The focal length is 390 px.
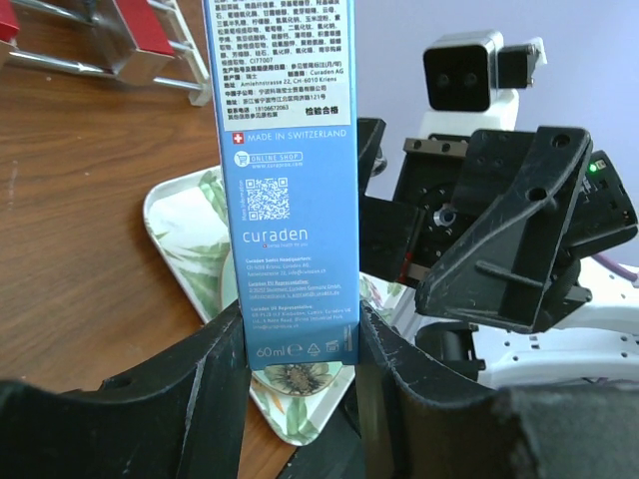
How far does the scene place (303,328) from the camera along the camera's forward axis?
11.9 cm

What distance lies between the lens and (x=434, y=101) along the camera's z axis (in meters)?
0.256

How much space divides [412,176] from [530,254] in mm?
97

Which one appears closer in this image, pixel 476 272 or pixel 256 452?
pixel 476 272

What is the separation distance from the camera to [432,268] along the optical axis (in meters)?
0.156

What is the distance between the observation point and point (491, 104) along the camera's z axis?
0.238 meters

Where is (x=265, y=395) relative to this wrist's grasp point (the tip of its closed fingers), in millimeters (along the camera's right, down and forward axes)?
(-54, 131, 245)

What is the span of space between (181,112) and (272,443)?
38.7 centimetres

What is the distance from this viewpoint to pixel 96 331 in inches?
11.88

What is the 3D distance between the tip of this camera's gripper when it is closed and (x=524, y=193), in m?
0.115

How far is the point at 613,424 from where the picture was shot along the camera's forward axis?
0.103ft

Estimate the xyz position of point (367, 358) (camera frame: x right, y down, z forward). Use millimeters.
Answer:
(9, 26, 88)

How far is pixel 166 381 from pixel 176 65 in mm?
512

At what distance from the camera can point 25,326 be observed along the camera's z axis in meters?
0.269

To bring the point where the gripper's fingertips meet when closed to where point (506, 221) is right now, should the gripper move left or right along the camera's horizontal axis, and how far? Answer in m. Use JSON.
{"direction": "right", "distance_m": 0.088}

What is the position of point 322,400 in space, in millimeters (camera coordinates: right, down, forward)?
(-3, 183, 450)

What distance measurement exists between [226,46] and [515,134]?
17.2 centimetres

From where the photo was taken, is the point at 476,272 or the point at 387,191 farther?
the point at 387,191

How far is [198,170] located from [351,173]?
385mm

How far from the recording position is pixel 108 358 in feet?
0.988

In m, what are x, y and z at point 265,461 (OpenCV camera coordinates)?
(-0.058, 0.210, 0.370)

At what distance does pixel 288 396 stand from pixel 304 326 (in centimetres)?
33.0

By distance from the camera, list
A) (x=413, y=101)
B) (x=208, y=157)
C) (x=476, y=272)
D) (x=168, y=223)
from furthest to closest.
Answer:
1. (x=413, y=101)
2. (x=208, y=157)
3. (x=168, y=223)
4. (x=476, y=272)

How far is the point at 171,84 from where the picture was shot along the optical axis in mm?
438

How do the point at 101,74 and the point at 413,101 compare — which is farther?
the point at 413,101

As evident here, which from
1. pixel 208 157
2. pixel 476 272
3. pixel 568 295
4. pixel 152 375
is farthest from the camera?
pixel 208 157

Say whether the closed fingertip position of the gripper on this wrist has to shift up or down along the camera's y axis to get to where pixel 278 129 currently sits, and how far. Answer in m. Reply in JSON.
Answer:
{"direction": "up", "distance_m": 0.055}
